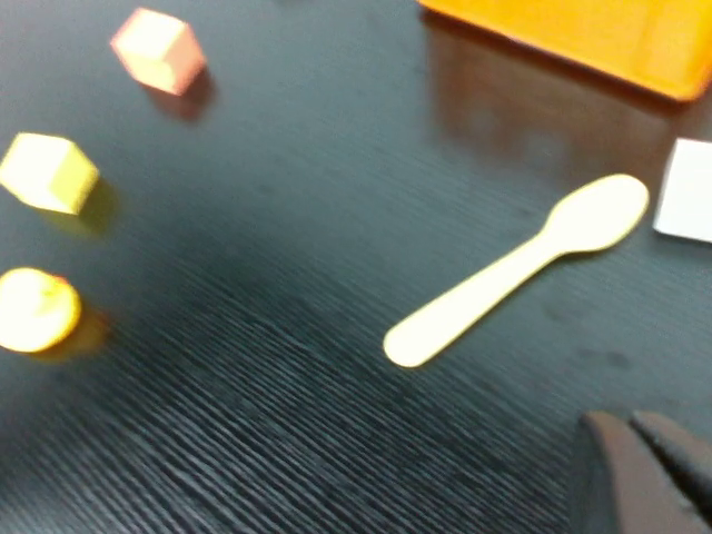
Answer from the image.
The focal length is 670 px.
Operator: Tell me the distance between the camera and the spot at (136, 204). No need to be exact.
Robot: 18 inches.
Operator: How far into the scene is the spot at (189, 334), counting from the camera? No need to be exact.
Robot: 16 inches.
Operator: How far is the spot at (233, 85) from me, looking through this camera? No need to be exact.
Robot: 19 inches.
